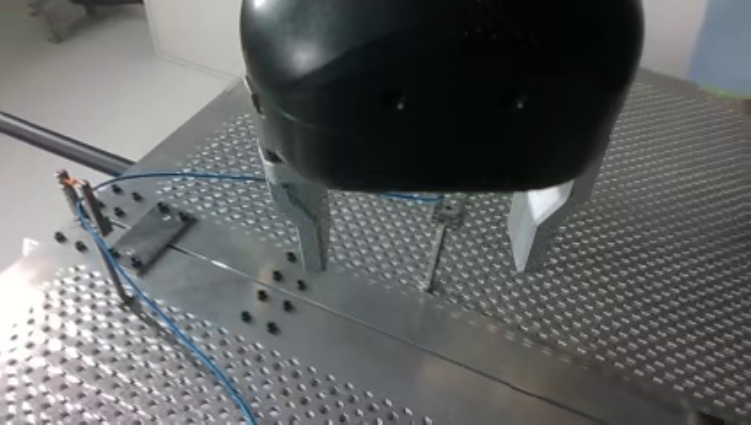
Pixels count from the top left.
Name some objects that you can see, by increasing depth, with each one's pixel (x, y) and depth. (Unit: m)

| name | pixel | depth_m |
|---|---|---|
| metal bracket | [140, 245] | 0.605 |
| thin metal rod | [52, 142] | 0.757 |

